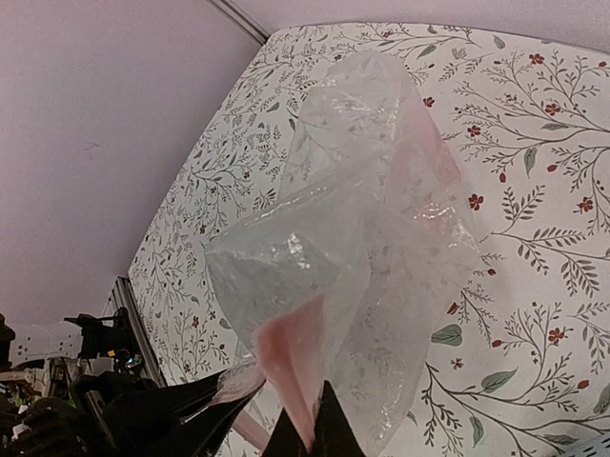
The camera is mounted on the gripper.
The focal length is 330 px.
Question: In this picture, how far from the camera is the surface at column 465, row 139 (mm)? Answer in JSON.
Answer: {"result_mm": 301}

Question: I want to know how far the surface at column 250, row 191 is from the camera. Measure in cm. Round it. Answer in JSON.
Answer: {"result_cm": 50}

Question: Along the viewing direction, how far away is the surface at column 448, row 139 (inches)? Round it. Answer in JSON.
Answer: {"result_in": 12}

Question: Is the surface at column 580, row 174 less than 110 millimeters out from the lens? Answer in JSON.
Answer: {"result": false}

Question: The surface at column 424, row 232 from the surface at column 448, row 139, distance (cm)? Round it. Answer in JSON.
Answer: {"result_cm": 11}

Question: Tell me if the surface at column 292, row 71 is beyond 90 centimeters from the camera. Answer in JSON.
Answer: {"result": false}

